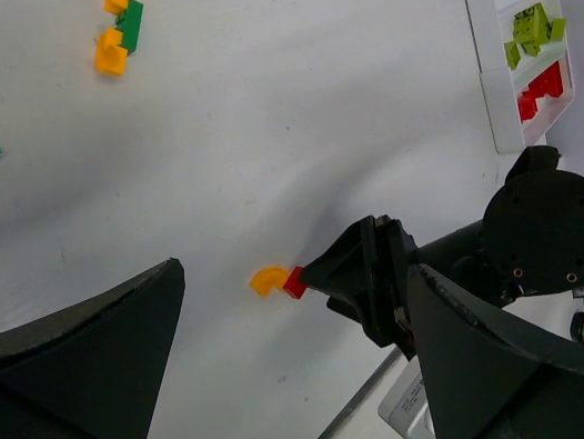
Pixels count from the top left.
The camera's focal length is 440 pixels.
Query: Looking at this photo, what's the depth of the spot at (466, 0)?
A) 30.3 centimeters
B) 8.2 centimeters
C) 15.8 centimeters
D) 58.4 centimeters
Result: D)
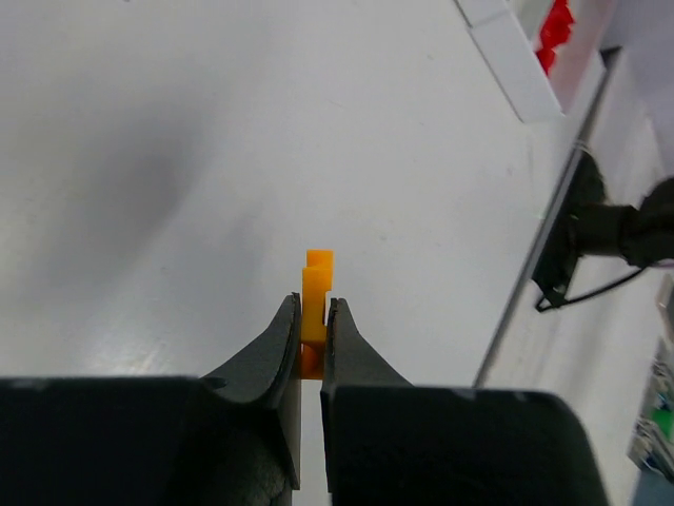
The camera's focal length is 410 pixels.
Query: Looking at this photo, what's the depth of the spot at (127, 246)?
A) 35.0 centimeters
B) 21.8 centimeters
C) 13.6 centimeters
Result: B)
